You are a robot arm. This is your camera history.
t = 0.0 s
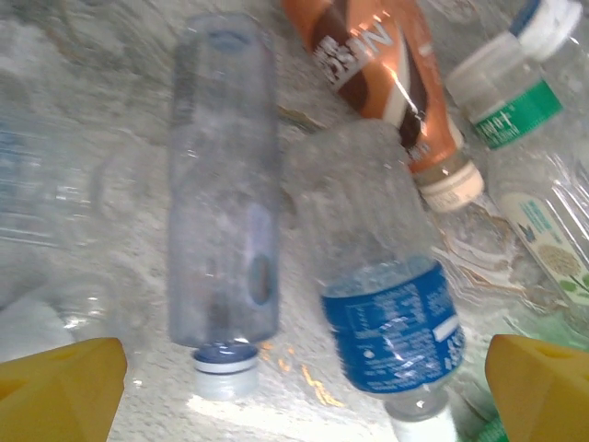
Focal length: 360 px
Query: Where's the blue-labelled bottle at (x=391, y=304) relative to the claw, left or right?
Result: right
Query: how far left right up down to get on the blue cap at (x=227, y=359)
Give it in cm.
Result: 3.6 centimetres to the left and 5.8 centimetres down
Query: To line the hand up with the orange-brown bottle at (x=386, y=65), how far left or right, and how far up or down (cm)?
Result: 3.9 centimetres to the right and 6.5 centimetres up
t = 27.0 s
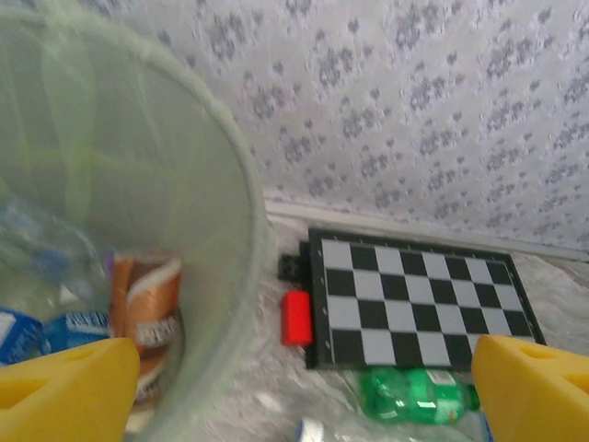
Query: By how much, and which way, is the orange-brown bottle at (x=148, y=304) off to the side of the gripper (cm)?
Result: 13.2 centimetres to the left
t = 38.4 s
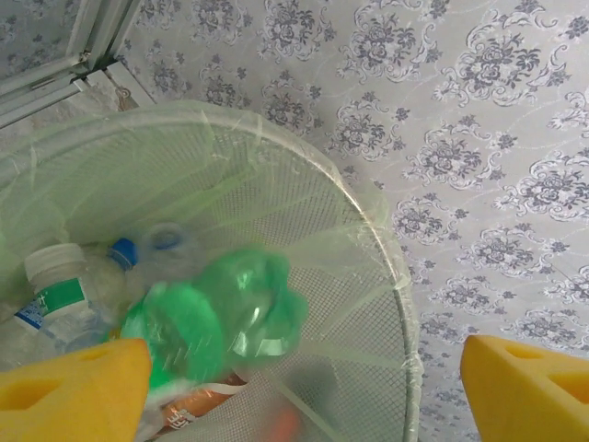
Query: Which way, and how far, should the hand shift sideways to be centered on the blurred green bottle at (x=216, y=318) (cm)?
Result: 5.5 centimetres to the left
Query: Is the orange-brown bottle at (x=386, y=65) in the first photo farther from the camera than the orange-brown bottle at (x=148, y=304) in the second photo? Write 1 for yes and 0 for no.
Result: 0
